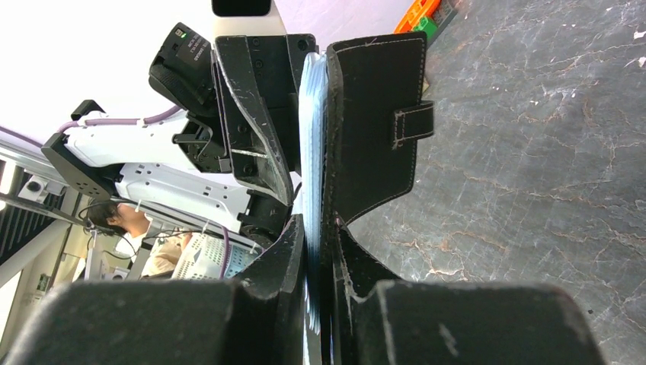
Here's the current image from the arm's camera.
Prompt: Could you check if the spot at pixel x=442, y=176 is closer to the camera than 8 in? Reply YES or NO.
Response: NO.

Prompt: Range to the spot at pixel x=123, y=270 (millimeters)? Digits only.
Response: 876

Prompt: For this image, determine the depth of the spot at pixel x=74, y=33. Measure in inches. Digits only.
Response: 25.7

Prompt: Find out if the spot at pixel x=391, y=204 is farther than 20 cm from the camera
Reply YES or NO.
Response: YES.

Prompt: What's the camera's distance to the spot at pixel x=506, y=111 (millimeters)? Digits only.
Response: 316

